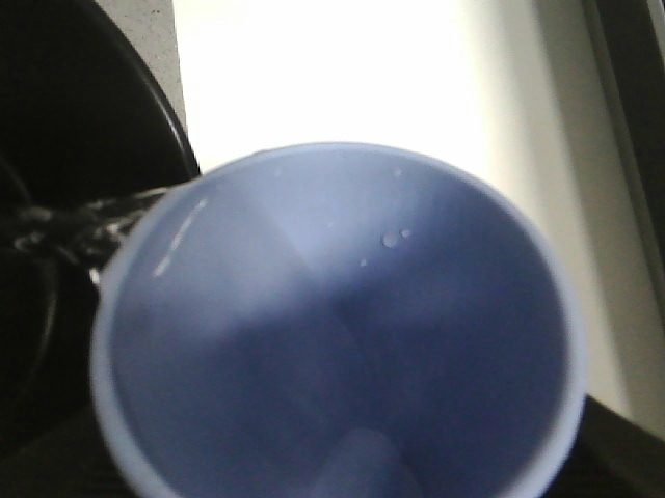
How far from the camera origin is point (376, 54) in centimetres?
38.1

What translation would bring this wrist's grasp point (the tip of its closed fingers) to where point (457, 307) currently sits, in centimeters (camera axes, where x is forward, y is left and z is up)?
(0.3, -2.8, 1.5)

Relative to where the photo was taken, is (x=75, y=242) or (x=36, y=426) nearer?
(x=36, y=426)

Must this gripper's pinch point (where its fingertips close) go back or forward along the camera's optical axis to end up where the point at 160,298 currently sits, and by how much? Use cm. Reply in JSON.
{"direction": "back", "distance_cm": 1.8}

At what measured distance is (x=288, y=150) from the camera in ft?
0.395

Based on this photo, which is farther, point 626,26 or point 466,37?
point 466,37

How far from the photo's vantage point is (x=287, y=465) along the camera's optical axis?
0.126 m

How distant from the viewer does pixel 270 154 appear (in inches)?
4.66

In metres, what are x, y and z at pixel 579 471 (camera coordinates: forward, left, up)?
(0.065, -0.031, -0.029)

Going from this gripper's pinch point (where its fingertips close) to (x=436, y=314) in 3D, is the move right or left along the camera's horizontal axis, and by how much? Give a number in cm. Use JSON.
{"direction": "right", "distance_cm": 2.4}

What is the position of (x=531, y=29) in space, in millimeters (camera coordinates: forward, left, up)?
(338, -128, 138)

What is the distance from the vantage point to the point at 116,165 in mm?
204

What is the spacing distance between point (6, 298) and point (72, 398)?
62 mm

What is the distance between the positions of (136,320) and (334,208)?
0.192 ft

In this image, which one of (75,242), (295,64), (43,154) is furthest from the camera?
(295,64)

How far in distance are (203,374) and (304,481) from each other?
1.87 inches

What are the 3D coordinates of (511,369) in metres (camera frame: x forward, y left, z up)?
(0.095, -0.033, -0.024)

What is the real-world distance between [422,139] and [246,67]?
165 millimetres

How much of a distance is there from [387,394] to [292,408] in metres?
0.028

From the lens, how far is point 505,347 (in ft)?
0.330

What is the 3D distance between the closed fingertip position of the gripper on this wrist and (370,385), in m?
0.037

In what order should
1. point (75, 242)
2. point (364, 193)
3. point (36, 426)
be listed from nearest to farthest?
point (364, 193)
point (36, 426)
point (75, 242)

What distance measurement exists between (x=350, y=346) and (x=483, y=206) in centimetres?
6.2

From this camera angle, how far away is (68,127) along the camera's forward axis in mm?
199

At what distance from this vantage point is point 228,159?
43.1 cm

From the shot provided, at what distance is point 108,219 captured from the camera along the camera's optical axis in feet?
0.773

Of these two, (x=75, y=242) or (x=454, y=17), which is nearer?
(x=75, y=242)
